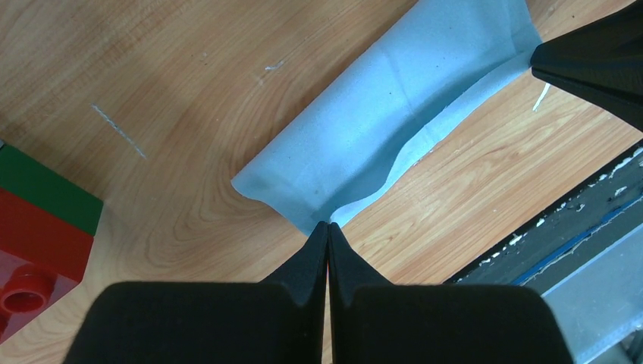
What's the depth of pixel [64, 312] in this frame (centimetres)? 13.6cm.
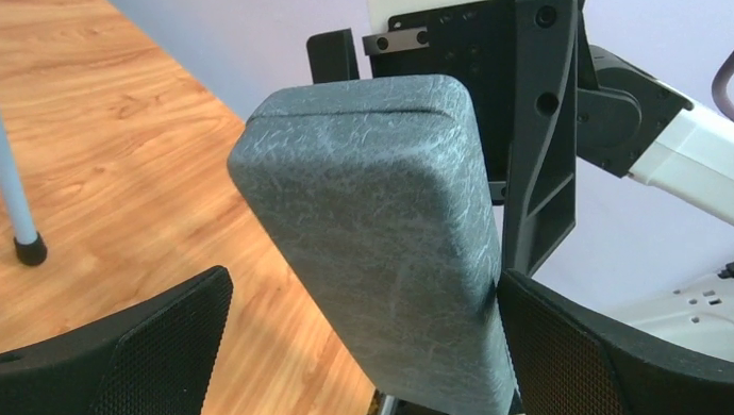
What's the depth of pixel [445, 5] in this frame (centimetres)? 20.7cm.
